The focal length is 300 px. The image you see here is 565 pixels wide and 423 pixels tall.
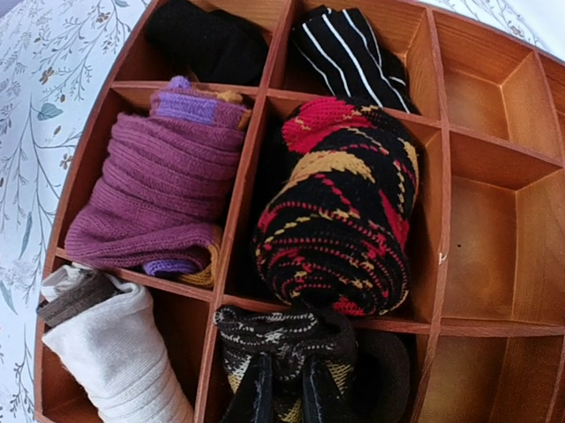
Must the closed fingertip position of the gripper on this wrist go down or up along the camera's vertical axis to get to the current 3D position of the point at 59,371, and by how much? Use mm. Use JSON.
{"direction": "down", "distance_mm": 27}

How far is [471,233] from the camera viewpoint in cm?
15.1

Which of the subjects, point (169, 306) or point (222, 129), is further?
point (169, 306)

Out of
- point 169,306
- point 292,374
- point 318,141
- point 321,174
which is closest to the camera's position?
point 292,374

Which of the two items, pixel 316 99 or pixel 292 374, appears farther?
pixel 316 99

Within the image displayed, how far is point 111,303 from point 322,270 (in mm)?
81

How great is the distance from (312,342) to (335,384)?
1.6cm

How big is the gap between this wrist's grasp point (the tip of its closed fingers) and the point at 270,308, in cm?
2.0

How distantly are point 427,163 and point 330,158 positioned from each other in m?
0.06

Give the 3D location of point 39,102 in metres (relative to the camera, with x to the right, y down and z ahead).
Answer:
(-0.210, -0.092, 0.188)

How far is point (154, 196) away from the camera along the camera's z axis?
11.0 cm

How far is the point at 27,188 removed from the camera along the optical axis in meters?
0.17

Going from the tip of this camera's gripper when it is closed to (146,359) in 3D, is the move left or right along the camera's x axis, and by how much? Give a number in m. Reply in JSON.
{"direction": "left", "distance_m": 0.058}

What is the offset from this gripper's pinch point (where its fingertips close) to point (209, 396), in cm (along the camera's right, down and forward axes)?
(-2.9, 1.7, 0.2)

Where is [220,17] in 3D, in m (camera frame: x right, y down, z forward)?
(-0.040, -0.120, 0.159)

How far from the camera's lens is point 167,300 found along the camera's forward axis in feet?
0.48

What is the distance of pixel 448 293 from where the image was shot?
0.471ft

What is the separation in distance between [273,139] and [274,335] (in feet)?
0.26

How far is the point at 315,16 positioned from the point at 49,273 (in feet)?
0.62

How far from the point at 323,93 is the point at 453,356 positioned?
16.7cm

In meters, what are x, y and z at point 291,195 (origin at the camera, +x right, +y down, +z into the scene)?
(0.002, -0.005, 0.094)

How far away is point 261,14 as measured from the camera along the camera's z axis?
0.525ft

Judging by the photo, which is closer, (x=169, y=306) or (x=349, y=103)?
(x=349, y=103)

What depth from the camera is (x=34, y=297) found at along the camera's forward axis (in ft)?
0.49

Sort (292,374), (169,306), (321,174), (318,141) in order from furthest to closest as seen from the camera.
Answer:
(169,306) → (318,141) → (321,174) → (292,374)

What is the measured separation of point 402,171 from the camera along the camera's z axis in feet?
0.35

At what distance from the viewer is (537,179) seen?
5.29 inches
